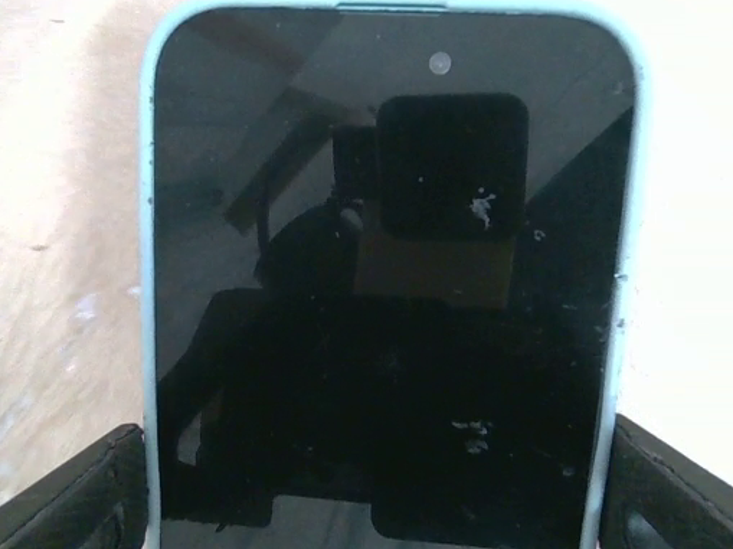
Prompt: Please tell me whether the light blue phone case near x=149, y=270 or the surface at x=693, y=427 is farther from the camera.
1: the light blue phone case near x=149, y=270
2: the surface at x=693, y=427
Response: 2

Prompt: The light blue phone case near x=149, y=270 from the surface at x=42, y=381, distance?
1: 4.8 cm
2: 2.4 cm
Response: 1

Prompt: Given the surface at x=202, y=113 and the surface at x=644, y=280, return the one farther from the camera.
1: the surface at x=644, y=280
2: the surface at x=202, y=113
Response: 1

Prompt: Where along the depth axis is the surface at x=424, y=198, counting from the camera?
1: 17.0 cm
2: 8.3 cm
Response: 2

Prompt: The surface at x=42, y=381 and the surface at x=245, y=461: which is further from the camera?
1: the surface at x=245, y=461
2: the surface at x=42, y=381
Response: 2

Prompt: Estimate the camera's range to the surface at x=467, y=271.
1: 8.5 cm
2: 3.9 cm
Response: 1

